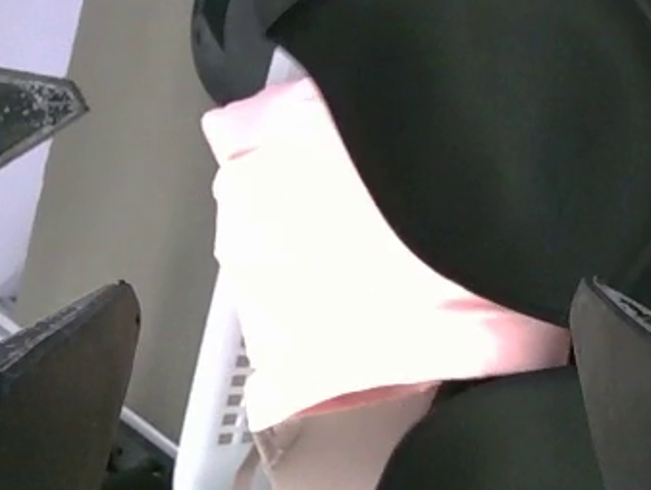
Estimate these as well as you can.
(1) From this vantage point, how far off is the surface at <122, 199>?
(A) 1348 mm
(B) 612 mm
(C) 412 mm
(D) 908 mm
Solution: B
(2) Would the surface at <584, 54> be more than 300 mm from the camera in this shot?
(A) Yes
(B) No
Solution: B
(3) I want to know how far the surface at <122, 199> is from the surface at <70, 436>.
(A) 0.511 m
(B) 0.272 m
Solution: A
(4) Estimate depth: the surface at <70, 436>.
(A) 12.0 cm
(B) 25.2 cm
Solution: A
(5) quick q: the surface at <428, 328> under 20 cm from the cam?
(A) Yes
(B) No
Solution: B
